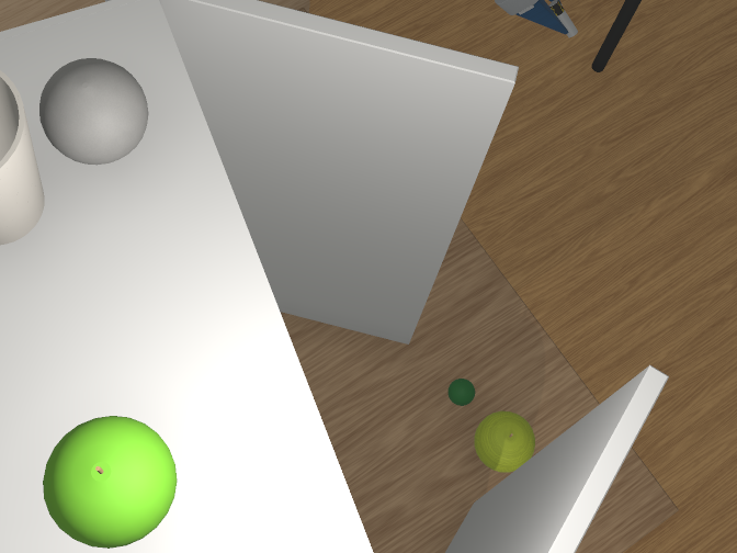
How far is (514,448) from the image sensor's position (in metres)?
1.274

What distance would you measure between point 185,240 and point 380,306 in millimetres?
595

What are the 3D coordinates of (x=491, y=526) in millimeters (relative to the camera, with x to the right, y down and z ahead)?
(115, 233, 989)

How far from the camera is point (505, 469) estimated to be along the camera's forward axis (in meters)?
1.287

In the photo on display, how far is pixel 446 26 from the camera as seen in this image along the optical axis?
2.299 metres

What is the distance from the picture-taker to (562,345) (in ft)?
6.815

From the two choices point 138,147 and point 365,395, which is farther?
point 365,395

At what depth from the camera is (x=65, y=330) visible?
658 millimetres

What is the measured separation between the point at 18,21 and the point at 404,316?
55.3cm

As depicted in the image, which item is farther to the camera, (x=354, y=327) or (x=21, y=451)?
(x=354, y=327)

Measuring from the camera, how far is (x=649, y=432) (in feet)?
6.665

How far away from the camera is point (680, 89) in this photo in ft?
7.516

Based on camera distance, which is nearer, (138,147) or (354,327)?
(138,147)

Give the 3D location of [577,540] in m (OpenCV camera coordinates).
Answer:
(0.126, 0.159, 0.639)

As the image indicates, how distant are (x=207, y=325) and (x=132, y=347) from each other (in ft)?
0.158

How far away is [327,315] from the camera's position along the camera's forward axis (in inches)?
52.86

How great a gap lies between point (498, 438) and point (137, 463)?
0.764 m

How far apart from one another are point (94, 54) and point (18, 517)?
1.018ft

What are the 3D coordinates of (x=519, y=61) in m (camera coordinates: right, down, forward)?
(0.325, -0.462, 2.283)

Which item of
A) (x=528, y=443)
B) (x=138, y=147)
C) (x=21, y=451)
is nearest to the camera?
(x=21, y=451)

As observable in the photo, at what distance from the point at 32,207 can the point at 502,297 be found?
85.0 centimetres

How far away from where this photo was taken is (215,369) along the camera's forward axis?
657mm

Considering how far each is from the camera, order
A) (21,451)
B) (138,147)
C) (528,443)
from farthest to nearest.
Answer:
(528,443)
(138,147)
(21,451)
